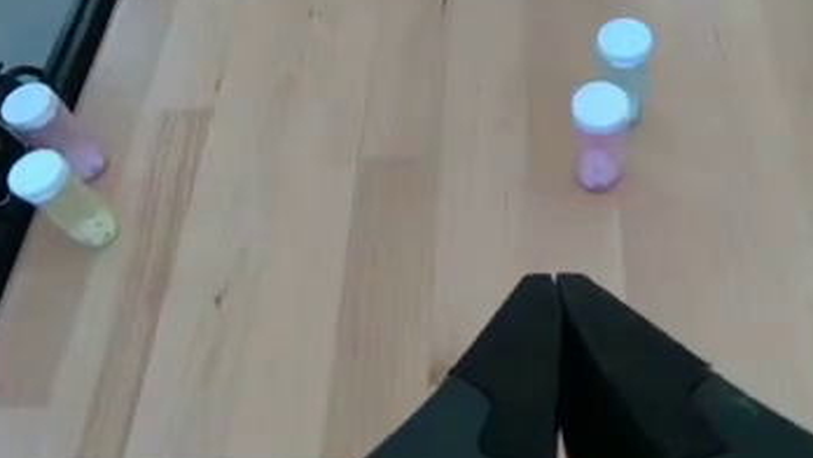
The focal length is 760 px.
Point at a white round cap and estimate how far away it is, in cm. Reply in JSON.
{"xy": [40, 171], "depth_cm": 36.8}
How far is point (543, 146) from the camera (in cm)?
41.6
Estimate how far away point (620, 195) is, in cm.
39.4
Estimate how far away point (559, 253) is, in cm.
37.9
